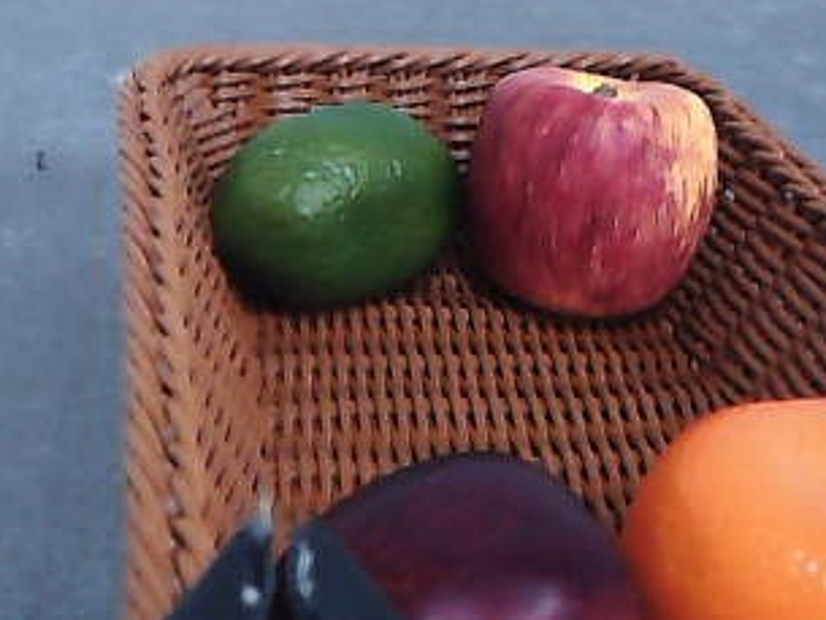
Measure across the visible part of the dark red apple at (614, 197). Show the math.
Actual size ~ 6.8 cm
Endpoints: (470, 177), (711, 211)
Size in pixels = sqrt((711 - 470)**2 + (211 - 177)**2) = 243 px
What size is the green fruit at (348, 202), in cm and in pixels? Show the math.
Actual size ~ 7.2 cm
Endpoints: (212, 222), (456, 187)
Size in pixels = sqrt((456 - 212)**2 + (222 - 187)**2) = 246 px
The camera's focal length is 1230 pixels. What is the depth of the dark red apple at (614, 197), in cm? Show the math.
Depth = focal length * actual size / size in pixels = 1230 * 6.8 / 243 = 34.4 cm
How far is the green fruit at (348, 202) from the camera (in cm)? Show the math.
Depth = focal length * actual size / size in pixels = 1230 * 7.2 / 246 = 36.0 cm
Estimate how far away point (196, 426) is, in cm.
24.0
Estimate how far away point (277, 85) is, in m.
0.405
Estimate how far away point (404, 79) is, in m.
0.410
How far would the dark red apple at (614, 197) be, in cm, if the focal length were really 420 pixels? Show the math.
Depth = focal length * actual size / size in pixels = 420 * 6.8 / 243 = 11.8 cm
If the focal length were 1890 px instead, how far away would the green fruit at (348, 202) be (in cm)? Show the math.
Depth = focal length * actual size / size in pixels = 1890 * 7.2 / 246 = 55.3 cm
